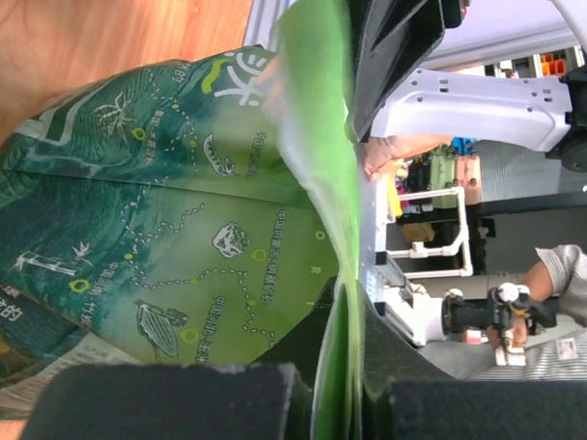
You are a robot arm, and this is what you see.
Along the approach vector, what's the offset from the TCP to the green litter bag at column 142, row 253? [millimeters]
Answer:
13 mm
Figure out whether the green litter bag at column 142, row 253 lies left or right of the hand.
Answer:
left
